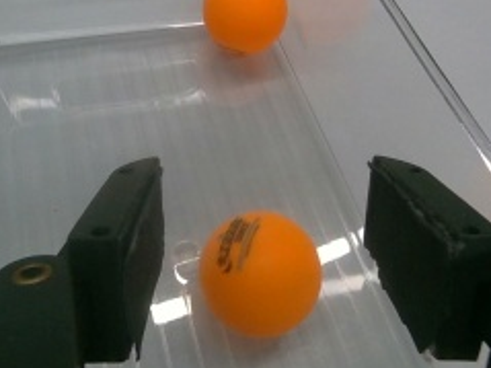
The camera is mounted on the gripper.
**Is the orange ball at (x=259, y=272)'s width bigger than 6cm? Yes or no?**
No.

